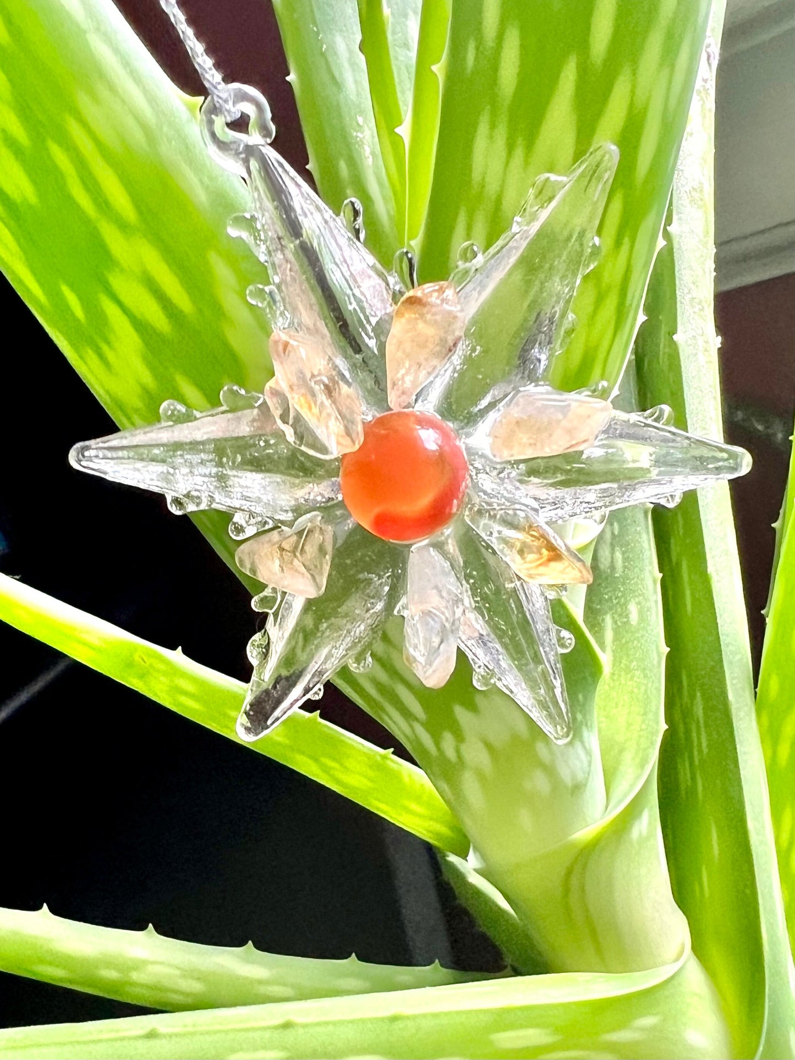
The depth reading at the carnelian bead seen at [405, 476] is 13 centimetres.
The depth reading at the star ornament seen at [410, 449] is 13 centimetres.
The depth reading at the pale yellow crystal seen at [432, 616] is 14 centimetres.
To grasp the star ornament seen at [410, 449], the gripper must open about 8 centimetres.
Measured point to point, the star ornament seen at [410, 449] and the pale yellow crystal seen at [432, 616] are 2 centimetres apart.
